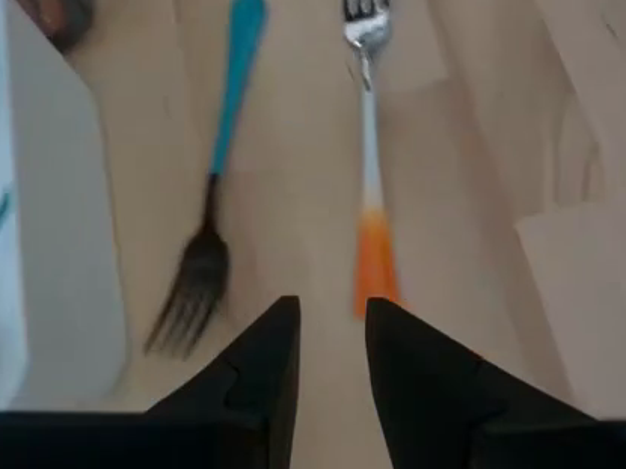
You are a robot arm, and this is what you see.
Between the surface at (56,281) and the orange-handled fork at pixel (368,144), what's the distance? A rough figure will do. It's about 15 cm.
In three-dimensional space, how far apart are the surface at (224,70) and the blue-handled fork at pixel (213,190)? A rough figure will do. The distance is about 7 cm.
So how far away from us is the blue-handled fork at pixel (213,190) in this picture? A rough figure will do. I'd estimate 25 cm.
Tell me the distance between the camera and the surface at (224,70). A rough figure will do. 27 cm or so.
